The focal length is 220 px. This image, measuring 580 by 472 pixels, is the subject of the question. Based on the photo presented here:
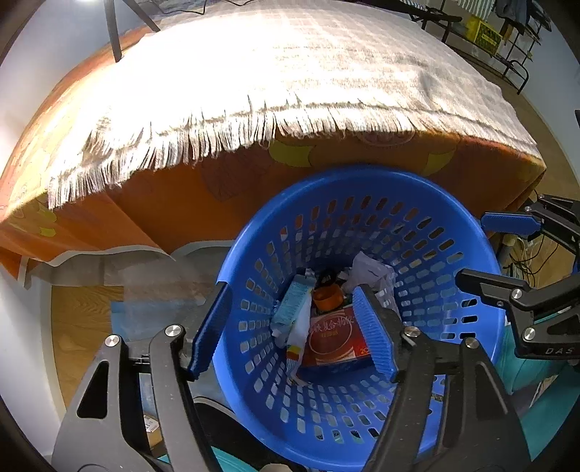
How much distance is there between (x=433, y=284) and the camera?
23.3cm

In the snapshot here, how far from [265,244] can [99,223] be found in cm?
19.3

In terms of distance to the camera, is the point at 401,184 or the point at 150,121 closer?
the point at 150,121

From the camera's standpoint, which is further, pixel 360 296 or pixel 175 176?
pixel 175 176

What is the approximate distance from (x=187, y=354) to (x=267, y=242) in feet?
0.398

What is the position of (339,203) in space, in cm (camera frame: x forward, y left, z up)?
(20.5, -4.6, 2.4)

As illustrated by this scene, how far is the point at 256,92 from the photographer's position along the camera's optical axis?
13.4cm

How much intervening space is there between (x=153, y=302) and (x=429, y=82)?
549 millimetres

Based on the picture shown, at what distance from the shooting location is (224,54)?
0.526ft

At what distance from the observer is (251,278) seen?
0.584 ft

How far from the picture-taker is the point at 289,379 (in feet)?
0.752

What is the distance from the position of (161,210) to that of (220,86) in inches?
4.68

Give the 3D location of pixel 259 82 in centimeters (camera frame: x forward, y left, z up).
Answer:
(14.0, 2.3, 11.0)

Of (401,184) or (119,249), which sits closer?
(401,184)

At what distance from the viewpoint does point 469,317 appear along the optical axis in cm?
16.5

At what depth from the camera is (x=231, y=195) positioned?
0.596ft

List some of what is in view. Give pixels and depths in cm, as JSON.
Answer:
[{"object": "orange-covered table", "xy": [163, 203], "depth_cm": 17.0}, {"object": "round blue perforated plastic basket", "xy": [254, 236], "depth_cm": 15.1}]

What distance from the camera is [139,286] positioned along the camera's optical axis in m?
0.371
